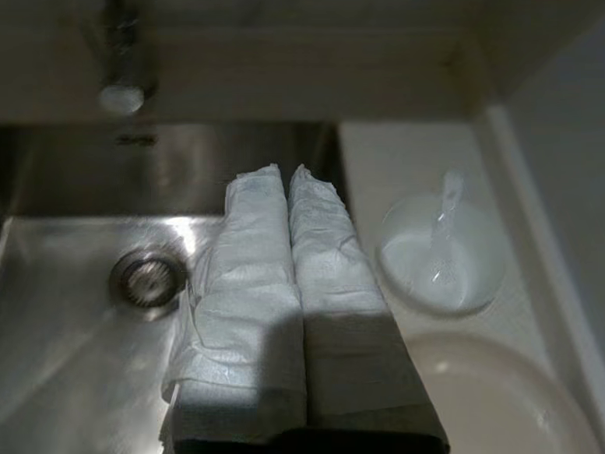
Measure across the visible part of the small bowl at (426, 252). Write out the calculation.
Real size ≈ 12.4 cm
Edges: (378, 242), (505, 269)
Size in pixels = √((505 − 378)² + (269 − 242)²) = 130 px
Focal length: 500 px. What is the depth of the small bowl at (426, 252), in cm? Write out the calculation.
Distance = focal length × real size ÷ size in pixels = 500 × 12.4 ÷ 130 = 47.7 cm
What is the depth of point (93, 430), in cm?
62.9
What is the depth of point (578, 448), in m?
0.395
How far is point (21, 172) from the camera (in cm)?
68.1
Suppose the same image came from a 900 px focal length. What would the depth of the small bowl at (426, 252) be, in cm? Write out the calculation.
Distance = focal length × real size ÷ size in pixels = 900 × 12.4 ÷ 130 = 85.8 cm
